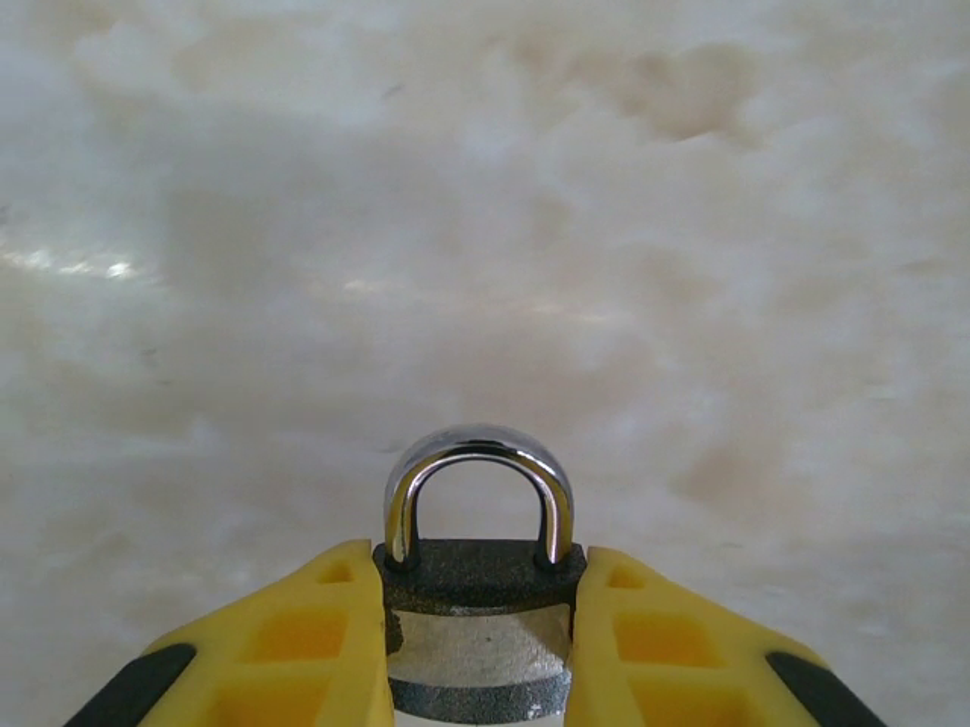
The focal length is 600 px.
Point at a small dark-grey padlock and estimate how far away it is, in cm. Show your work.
Position in the image: (479, 609)
Endpoints: (381, 574), (581, 574)
Span in pixels = 581 - 381 = 200 px
Physical span ≈ 2.8 cm
Distance = focal length · physical span / span in pixels = 600 · 2.8 / 200 = 8.4 cm
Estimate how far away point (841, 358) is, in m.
0.20
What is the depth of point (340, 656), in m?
0.06
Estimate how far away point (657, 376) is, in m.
0.17
